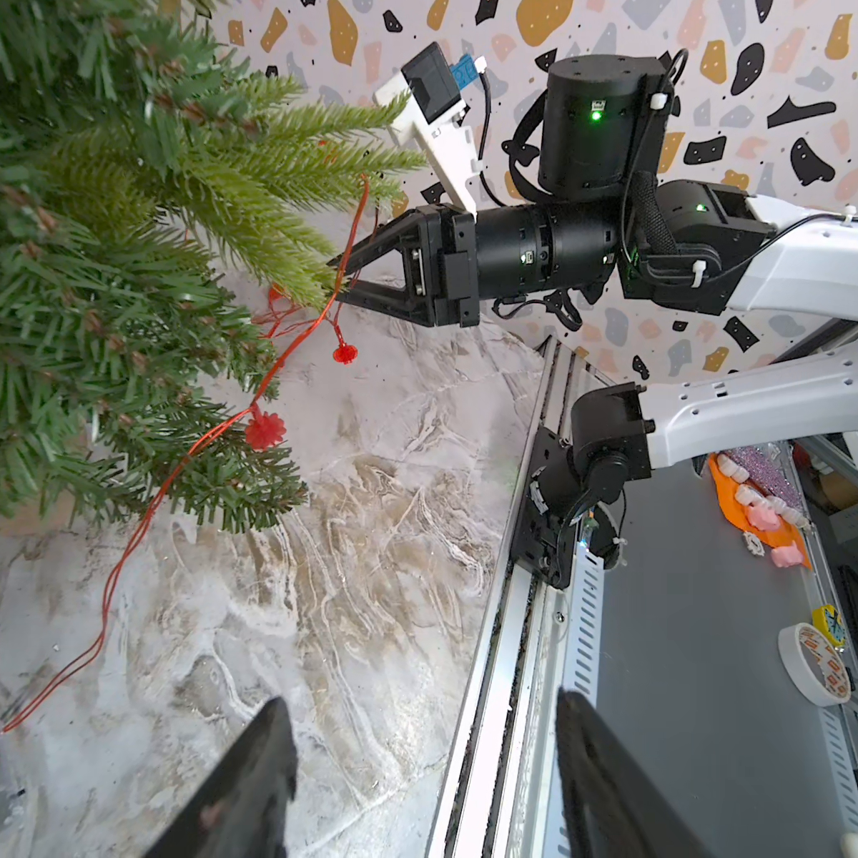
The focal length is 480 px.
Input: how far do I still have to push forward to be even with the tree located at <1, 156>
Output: 7.6 centimeters forward.
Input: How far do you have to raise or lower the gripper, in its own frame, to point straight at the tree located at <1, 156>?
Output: 9.4 centimeters up.
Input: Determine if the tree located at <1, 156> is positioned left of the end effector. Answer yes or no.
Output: Yes
